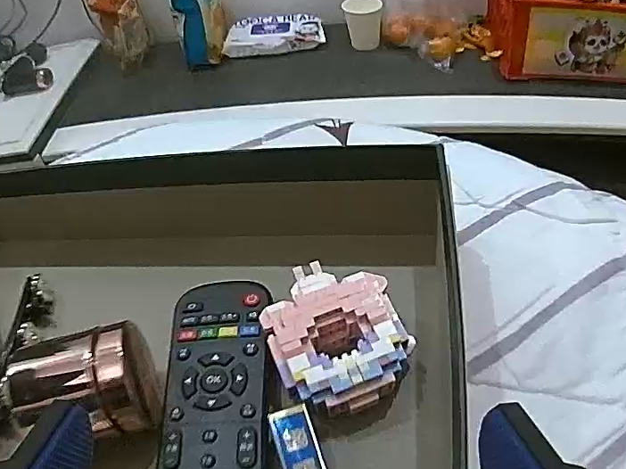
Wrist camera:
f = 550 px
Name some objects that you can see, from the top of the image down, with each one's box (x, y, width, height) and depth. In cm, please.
white wet wipes pack: [223, 13, 103, 45]; 99.8 cm
pink building block toy: [259, 261, 157, 154]; 21.0 cm

